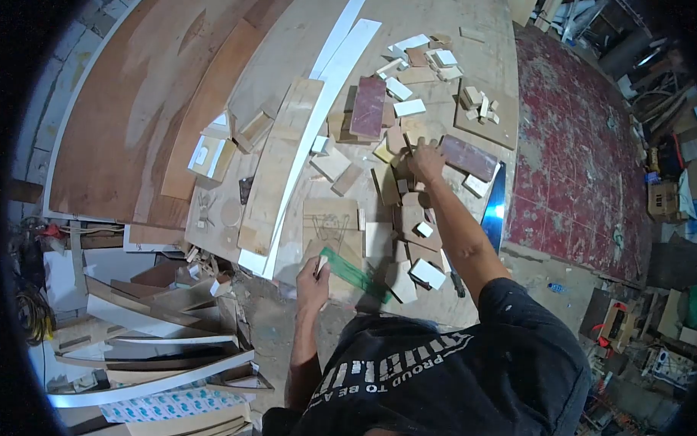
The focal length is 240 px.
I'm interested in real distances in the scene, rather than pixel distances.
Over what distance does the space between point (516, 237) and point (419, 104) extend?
1.095 metres

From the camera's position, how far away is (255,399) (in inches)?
54.46

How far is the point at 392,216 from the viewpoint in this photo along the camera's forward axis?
2.253 feet

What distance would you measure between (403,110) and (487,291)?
61.6 centimetres

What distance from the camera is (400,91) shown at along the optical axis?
681 mm

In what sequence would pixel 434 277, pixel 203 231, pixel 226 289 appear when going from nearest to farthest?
pixel 434 277 → pixel 203 231 → pixel 226 289

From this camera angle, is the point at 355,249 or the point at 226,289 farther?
the point at 226,289

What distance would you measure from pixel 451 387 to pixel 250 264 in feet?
2.219

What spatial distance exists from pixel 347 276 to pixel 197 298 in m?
1.299

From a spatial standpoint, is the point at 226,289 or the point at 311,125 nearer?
the point at 311,125

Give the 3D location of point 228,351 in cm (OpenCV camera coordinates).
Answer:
(-90.2, 95.7, 134.6)

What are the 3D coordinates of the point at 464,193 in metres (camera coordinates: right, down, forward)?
(0.368, -0.083, 0.681)

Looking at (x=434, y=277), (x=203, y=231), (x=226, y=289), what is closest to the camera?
(x=434, y=277)

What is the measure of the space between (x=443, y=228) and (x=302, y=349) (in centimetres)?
36.7

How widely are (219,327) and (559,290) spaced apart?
2613 mm

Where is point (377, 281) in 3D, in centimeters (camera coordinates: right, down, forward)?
(8.8, 19.2, 69.5)

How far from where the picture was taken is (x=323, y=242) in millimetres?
705

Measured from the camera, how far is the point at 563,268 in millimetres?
1206

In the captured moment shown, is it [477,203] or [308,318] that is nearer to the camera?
[308,318]

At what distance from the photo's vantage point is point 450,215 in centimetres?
41.5

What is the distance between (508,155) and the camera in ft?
2.195

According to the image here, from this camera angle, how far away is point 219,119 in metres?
0.665

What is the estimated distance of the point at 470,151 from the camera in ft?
2.145
